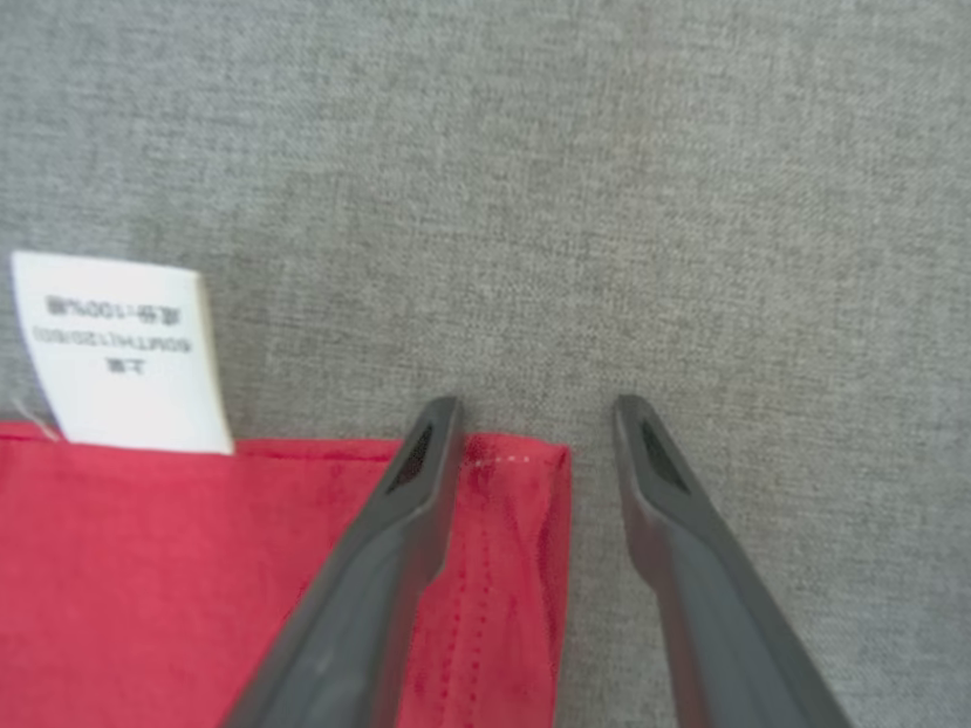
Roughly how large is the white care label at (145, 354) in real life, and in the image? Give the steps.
True size ≈ 2.6 cm
Edge pixels: (27, 346), (215, 359)
Size in pixels = √((215 − 27)² + (359 − 346)²) = 188 px
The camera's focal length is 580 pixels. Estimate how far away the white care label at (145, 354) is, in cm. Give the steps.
Depth = focal length × true size ÷ size in pixels = 580 × 2.6 ÷ 188 = 8.0 cm
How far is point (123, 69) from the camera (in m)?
0.10
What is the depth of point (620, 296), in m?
0.10
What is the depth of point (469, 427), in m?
0.10
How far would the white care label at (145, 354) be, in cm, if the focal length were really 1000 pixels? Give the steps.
Depth = focal length × true size ÷ size in pixels = 1000 × 2.6 ÷ 188 = 13.8 cm
